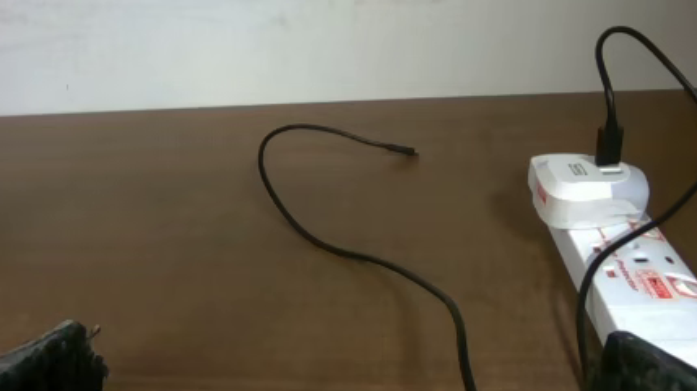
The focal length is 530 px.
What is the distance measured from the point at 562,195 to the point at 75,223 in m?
0.38

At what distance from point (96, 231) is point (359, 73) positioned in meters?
0.33

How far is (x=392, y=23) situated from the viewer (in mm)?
572

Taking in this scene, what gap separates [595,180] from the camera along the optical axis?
1.133ft

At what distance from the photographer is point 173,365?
0.31 metres

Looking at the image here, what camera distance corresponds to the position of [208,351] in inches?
12.57

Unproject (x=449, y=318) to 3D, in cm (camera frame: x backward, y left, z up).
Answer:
(-33.0, -6.2, -7.6)

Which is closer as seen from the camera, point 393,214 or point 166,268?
point 166,268

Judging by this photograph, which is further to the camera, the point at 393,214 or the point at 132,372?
the point at 393,214

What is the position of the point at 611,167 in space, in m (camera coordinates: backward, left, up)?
(-0.354, -0.178, 0.019)

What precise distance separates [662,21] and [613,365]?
60.2cm

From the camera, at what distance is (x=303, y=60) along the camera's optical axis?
23.58 inches

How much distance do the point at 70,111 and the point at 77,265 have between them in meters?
0.32

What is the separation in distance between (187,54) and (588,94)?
46.8cm

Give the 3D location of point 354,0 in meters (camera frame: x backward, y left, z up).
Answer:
(-0.559, -0.007, 0.212)

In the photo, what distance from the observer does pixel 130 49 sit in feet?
1.95

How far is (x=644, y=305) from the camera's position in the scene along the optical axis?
295 mm

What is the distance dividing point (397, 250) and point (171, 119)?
1.146 feet

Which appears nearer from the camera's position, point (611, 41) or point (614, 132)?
point (614, 132)

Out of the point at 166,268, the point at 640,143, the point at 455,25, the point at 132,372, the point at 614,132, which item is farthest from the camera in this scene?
the point at 455,25

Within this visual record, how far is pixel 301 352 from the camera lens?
0.31m

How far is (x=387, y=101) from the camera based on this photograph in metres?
0.62

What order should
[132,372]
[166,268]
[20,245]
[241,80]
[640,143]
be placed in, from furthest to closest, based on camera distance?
[241,80]
[640,143]
[20,245]
[166,268]
[132,372]
